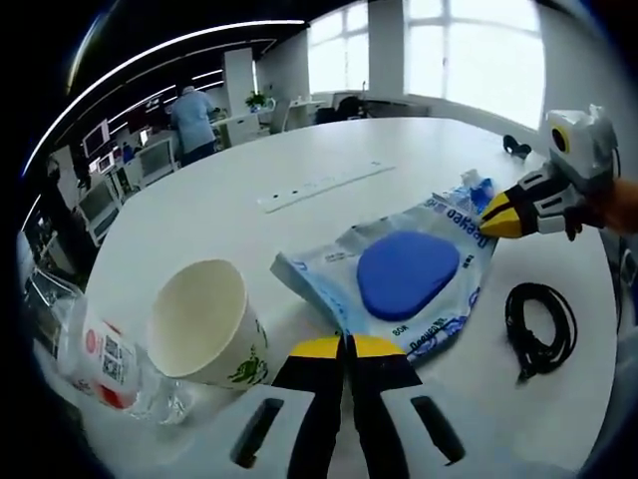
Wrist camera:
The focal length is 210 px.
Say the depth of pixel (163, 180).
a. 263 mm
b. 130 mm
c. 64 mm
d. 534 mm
d.
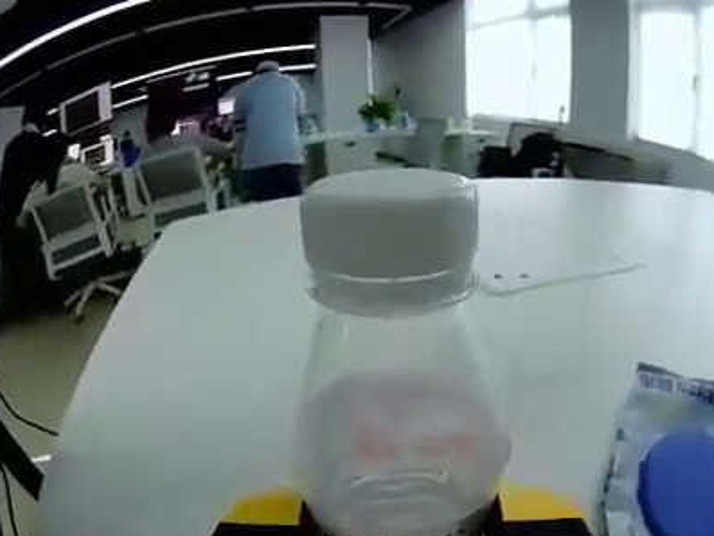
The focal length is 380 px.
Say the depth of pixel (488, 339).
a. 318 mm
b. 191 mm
a.
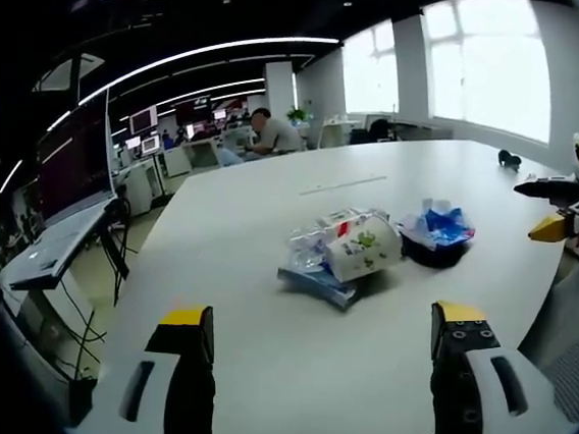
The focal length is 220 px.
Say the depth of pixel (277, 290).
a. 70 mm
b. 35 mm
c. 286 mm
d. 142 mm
c.
